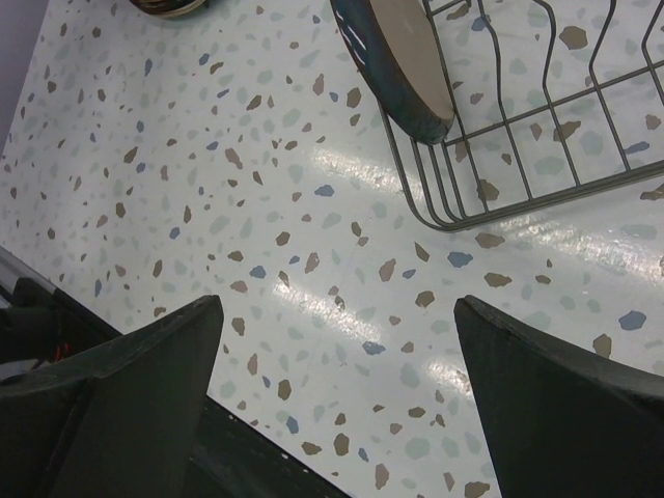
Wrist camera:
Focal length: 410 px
Is the distance from the camera to pixel [503, 249] greater than the distance to pixel [80, 94]?

No

the depth at pixel [439, 466] in cm? A rough figure will do.

Roughly 31 centimetres

Pixel [545, 227]: more than 68 centimetres from the lens or not?

No

Q: distance between pixel [80, 94] and pixel [53, 405] in cm? A rough figure will do.

Roughly 61 centimetres

Say which is more distant from the camera: pixel [53, 405] or pixel [634, 294].

Pixel [634, 294]

What's the distance from my viewpoint to pixel [590, 176] in cm? A rough figure will do.

Roughly 29 centimetres

